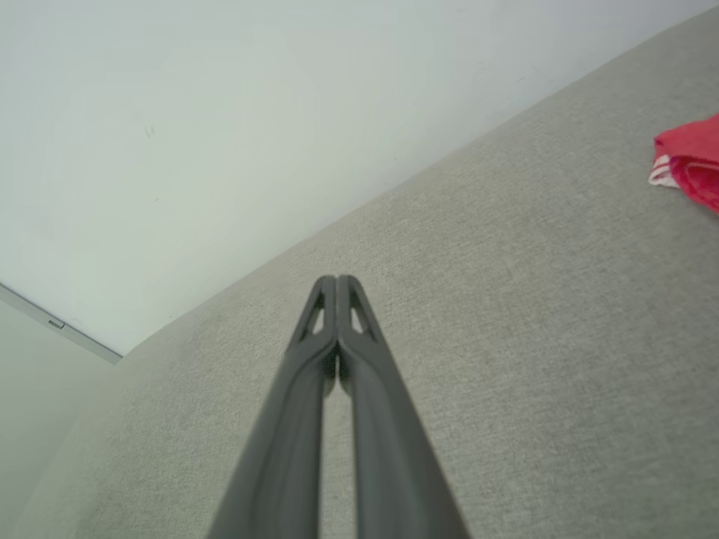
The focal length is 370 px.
Taking depth into account, what's the distance between the spot at (156, 41) and the spot at (252, 166)? No need to be exact. Answer in a sentence. -> As the crow flies, the spot at (156, 41) to the spot at (252, 166) is 23 centimetres.
How far is the spot at (674, 495) to the spot at (34, 406)? No need to be exact. Answer in a sentence. -> The distance separating the spot at (674, 495) and the spot at (34, 406) is roughly 122 centimetres.
From the camera's point of view, how much farther is the spot at (34, 406) than the spot at (674, 495)? No need to be exact. Answer in a sentence. -> The depth of the spot at (34, 406) exceeds that of the spot at (674, 495) by 71 centimetres.
Report the depth value at the spot at (275, 250). No need to be exact. Answer in a sentence. -> The distance from the camera to the spot at (275, 250) comes out to 76 centimetres.
I'd like to know how much farther the spot at (252, 166) is than the spot at (614, 489) from where the camera is. No need to be exact. Answer in a sentence. -> Compared with the spot at (614, 489), the spot at (252, 166) is farther from the lens by 49 centimetres.
